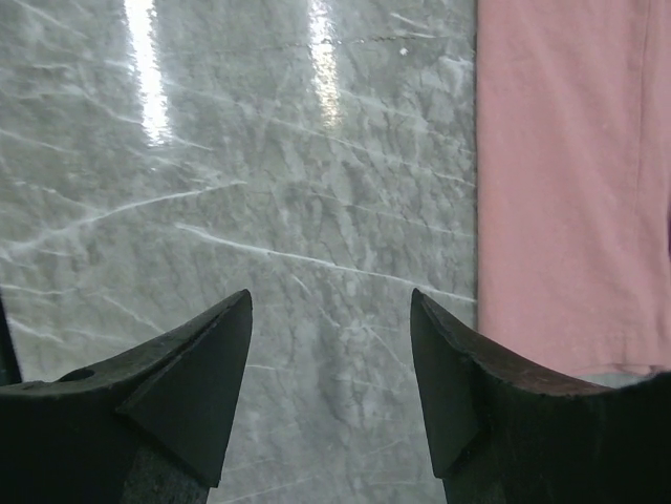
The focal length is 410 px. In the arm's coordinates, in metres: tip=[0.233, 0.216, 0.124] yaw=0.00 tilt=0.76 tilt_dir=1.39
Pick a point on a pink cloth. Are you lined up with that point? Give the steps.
Pink cloth: at (574, 72)
Spot straight below the gripper: (307, 255)
Error right in the picture ≈ 0.175 m
Error up in the picture ≈ 0.118 m
Picture right, in the arm's axes = (cos(yaw), sin(yaw)) = (cos(0.00), sin(0.00)) = (1.000, 0.000)
Picture up, in the arm's axes = (-sin(yaw), cos(yaw)) = (0.000, 1.000)
Move = error right × picture right + error up × picture up = 0.175 × (1.000, 0.000) + 0.118 × (0.000, 1.000) = (0.175, 0.118) m
Target = tip + move = (0.233, 0.216) + (0.175, 0.118) = (0.408, 0.334) m
Length of the move = √(0.175² + 0.118²) = 0.211 m
Lined up (within 0.02 m)? 0.211 ≥ 0.02, so no
